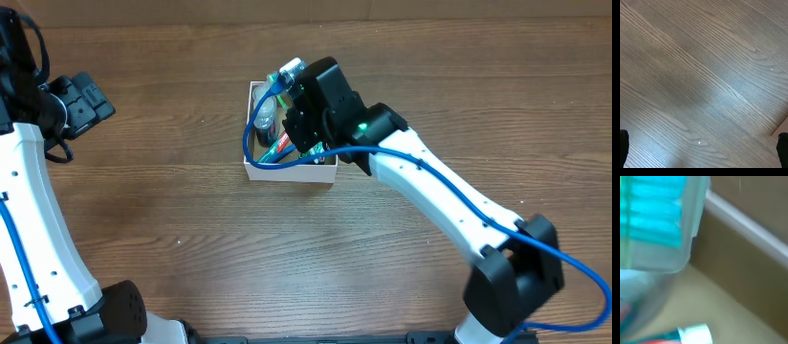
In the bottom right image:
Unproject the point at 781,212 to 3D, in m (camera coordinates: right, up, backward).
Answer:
(0.066, 0.041, -0.349)

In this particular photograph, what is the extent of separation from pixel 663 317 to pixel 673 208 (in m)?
0.227

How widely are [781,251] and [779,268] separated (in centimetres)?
1.4

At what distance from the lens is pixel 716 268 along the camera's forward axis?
0.289 m

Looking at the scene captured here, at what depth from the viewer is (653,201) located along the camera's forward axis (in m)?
0.073

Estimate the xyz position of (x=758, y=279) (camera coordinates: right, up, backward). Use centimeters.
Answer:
(3.5, -1.3, -25.8)

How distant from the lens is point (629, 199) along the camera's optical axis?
7.1 cm

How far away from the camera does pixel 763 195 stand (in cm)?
35.3

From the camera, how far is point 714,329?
29.6 centimetres

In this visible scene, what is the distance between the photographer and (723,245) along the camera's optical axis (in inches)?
10.05

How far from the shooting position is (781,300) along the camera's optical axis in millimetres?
260

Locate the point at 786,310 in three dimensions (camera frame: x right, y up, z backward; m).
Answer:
(0.055, -0.035, -0.268)

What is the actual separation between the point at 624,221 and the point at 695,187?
16 millimetres

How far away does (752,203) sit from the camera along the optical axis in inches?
13.70

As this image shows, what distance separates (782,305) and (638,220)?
205mm

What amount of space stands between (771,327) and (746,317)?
0.066 ft

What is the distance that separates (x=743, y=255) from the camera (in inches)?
9.76
